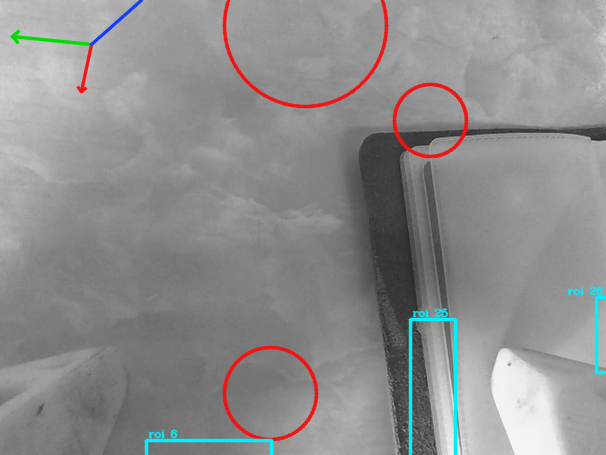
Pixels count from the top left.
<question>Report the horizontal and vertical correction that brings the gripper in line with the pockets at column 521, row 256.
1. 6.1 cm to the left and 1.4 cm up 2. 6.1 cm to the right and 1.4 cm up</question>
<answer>2.</answer>
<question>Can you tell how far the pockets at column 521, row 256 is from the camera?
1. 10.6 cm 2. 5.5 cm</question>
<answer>1.</answer>
